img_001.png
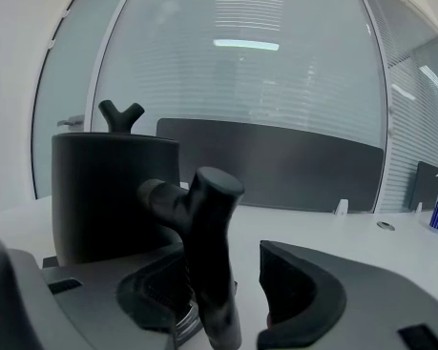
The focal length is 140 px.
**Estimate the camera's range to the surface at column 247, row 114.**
42 centimeters

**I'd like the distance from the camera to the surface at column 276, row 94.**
40 centimeters

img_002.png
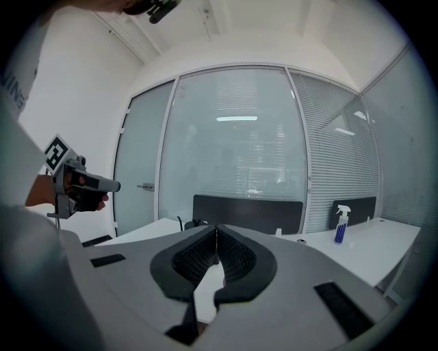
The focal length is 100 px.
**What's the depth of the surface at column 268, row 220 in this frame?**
64 centimeters

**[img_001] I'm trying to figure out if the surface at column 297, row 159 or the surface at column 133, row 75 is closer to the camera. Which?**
the surface at column 297, row 159

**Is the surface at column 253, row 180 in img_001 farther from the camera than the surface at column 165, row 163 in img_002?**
no

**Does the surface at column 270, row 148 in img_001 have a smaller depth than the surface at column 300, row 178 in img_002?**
yes

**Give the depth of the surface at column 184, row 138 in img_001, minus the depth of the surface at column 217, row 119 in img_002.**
-38 centimeters

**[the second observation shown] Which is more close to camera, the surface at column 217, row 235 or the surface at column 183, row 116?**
the surface at column 217, row 235

